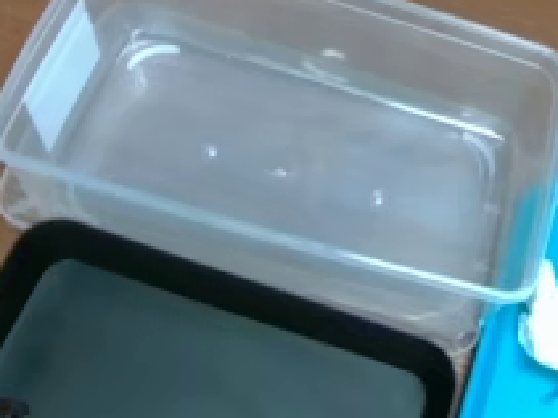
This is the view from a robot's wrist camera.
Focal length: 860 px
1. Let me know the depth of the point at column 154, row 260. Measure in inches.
around 21.6 in
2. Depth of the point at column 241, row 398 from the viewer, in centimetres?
around 53.5 cm
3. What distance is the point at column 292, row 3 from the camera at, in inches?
around 22.6 in
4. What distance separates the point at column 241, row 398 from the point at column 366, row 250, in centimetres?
around 12.4 cm
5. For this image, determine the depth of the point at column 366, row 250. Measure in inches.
around 22.9 in
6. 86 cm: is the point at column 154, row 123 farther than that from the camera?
nope
